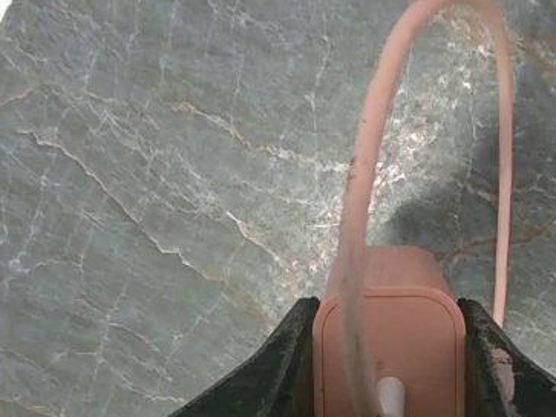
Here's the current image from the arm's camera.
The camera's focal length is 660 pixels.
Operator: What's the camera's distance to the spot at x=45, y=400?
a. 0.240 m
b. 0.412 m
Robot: a. 0.240 m
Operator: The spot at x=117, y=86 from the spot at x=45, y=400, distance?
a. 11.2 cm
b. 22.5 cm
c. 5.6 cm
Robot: a. 11.2 cm
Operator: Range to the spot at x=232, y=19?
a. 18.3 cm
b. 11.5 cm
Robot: a. 18.3 cm
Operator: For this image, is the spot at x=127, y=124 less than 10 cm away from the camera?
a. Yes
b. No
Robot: b. No
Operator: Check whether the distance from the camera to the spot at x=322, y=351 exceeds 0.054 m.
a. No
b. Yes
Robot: b. Yes
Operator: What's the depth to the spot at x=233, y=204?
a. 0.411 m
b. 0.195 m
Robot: b. 0.195 m
